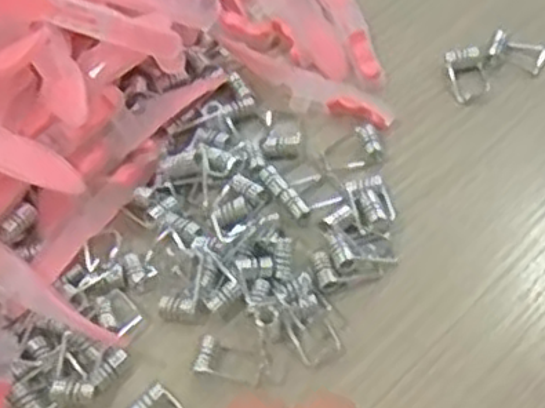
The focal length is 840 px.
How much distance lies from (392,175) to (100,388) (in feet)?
0.413

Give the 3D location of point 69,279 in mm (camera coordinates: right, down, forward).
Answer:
(-70, 26, 298)

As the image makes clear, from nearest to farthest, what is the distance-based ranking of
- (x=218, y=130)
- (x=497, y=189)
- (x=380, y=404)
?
(x=380, y=404) → (x=497, y=189) → (x=218, y=130)

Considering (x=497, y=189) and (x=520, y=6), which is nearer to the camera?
(x=497, y=189)

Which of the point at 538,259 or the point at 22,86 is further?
the point at 22,86

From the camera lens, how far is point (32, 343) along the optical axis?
285 millimetres

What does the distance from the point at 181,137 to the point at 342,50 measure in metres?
0.074

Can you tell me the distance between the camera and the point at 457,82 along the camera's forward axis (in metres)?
0.325

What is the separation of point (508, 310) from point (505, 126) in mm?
79

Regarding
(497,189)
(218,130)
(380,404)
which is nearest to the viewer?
(380,404)

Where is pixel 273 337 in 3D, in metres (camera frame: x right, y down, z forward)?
(0.000, 0.044, 0.278)

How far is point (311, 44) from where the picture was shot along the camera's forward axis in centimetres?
34.5

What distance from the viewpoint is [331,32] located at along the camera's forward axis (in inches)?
13.87

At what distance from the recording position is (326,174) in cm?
31.0

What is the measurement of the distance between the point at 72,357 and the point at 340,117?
0.436 ft

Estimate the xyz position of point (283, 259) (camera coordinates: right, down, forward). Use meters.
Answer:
(0.004, 0.019, 0.283)

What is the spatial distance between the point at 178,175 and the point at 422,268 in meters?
0.095

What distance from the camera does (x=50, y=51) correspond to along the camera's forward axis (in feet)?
0.990

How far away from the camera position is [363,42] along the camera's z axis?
0.339 metres

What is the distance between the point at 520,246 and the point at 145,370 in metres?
0.133

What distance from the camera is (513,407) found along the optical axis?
250 millimetres

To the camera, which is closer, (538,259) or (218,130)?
(538,259)

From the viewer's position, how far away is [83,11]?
310 mm
